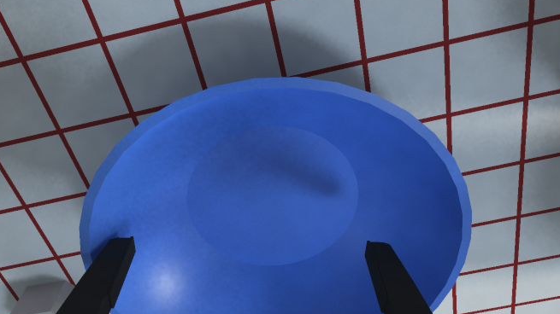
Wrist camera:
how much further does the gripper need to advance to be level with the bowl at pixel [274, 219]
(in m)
0.025 m or so.
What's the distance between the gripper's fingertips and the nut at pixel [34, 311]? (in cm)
Something like 10.2 cm.
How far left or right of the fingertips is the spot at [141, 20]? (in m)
Close to 0.036 m to the left.
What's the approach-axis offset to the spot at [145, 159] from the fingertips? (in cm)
0.7 cm forward.
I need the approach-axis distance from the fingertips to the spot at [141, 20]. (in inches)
1.1 in.
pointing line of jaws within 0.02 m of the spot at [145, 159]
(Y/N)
N
